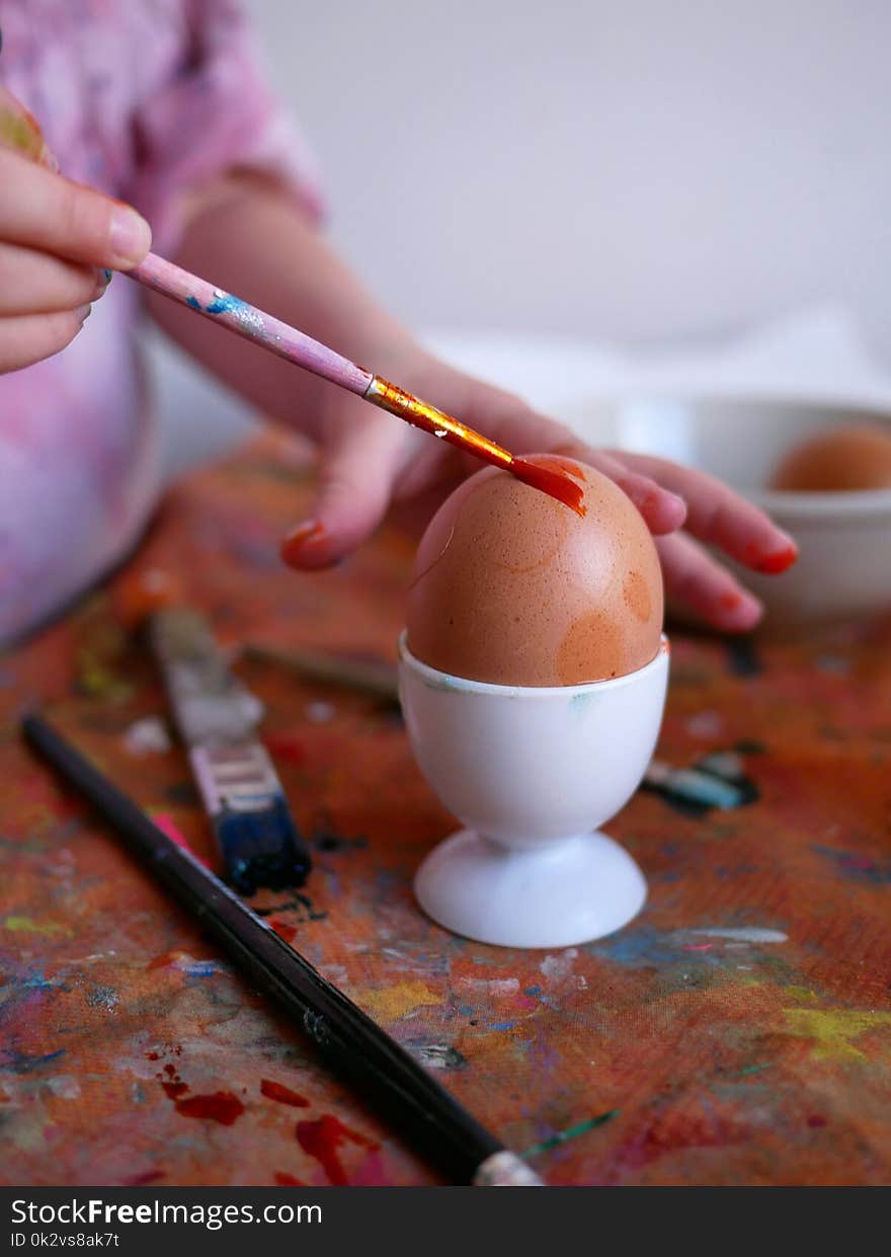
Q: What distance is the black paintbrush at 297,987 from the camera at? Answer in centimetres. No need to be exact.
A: around 30 centimetres
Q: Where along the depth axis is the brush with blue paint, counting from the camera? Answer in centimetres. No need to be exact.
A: around 39 centimetres
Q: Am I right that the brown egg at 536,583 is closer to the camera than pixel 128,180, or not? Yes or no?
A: yes
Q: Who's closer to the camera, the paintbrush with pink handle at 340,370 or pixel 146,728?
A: the paintbrush with pink handle at 340,370
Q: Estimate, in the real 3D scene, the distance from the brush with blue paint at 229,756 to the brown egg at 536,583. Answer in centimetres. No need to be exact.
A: around 10 centimetres
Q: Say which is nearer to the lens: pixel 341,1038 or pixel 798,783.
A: pixel 341,1038
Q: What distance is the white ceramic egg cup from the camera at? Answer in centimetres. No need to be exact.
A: around 32 centimetres
